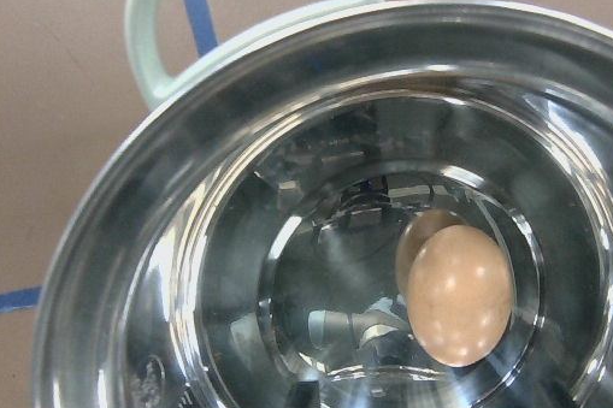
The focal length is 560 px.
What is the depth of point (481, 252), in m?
0.233
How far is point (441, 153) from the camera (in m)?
0.242
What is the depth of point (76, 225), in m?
0.147
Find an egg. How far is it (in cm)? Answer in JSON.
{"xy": [460, 296], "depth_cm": 22.6}
